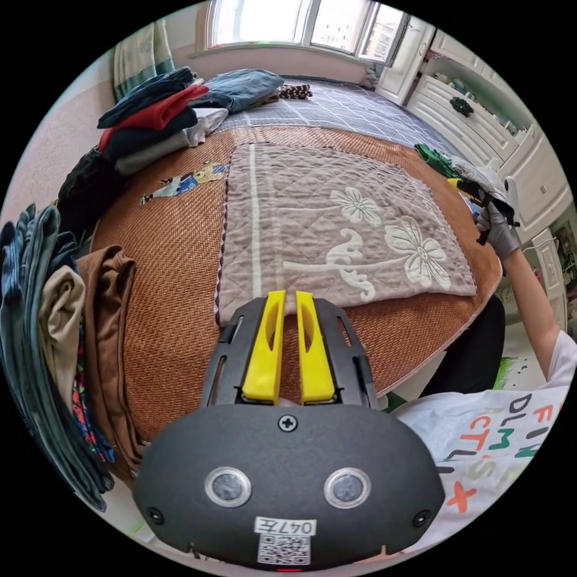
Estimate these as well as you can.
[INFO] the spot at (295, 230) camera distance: 0.34m.
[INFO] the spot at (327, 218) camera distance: 0.36m.
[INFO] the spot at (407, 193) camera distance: 0.46m.
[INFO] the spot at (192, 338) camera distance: 0.25m.
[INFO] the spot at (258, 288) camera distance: 0.29m.
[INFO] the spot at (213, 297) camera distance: 0.28m.
